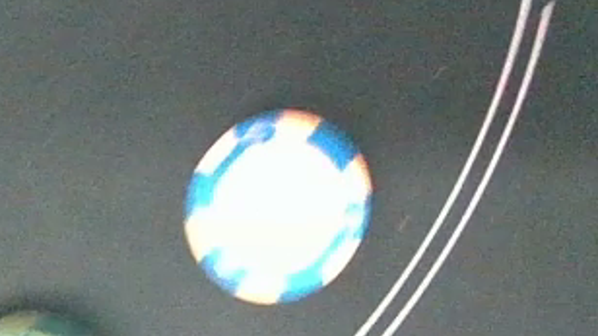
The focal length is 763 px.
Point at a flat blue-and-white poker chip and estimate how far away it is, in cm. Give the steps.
Location: (278, 207)
Opposite edges: (216, 281), (341, 131)
Span in pixels = √((341 - 216)² + (281 - 131)²) = 195 px
Real span ≈ 4.4 cm
Distance from the camera = focal length × real span / span in pixels = 763 × 4.4 / 195 = 17.2 cm
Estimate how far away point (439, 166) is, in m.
0.180
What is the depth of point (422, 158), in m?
0.180
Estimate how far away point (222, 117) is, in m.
0.180
